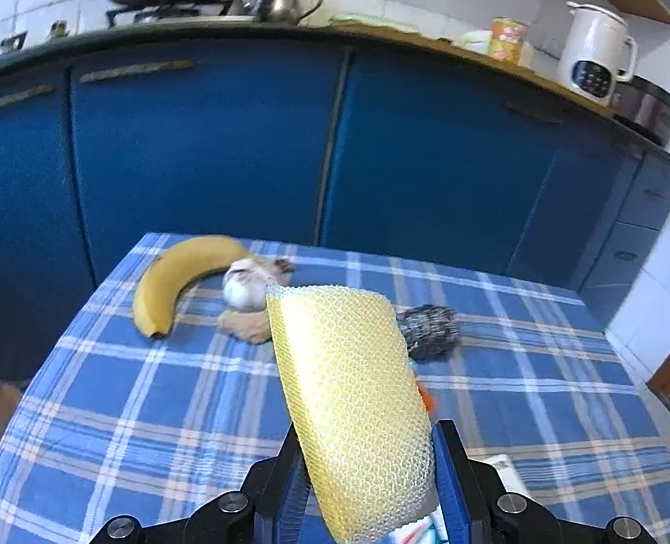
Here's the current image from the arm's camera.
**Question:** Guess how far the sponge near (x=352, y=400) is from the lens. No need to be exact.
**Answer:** Roughly 0.10 meters

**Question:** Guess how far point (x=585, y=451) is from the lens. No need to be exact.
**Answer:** Roughly 0.23 meters

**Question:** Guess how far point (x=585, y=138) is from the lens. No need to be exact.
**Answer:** Roughly 0.68 meters

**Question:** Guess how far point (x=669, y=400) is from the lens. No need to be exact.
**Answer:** Roughly 0.98 meters

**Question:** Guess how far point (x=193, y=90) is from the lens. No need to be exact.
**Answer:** Roughly 0.45 meters

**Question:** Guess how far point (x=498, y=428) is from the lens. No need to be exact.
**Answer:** Roughly 0.25 meters

